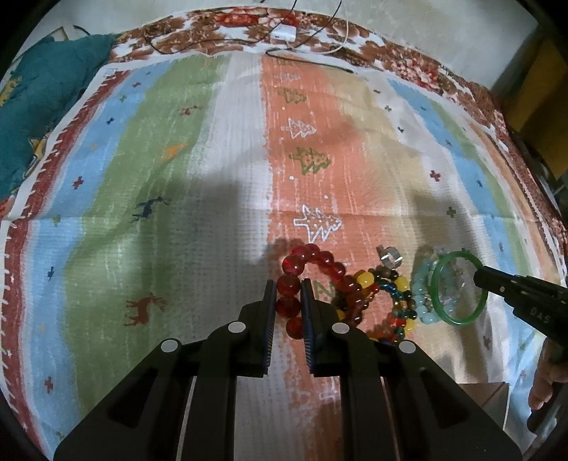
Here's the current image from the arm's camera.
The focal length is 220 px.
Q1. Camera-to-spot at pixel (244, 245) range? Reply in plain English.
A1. Somewhere near 16 cm.

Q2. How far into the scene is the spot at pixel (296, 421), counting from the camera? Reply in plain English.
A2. 11 cm, roughly.

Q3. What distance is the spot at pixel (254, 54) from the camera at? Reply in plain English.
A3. I'd estimate 33 cm.

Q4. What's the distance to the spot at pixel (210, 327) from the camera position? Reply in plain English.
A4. Its depth is about 13 cm.

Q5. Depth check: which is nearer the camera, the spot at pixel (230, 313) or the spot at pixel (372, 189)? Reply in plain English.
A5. The spot at pixel (230, 313) is closer to the camera.

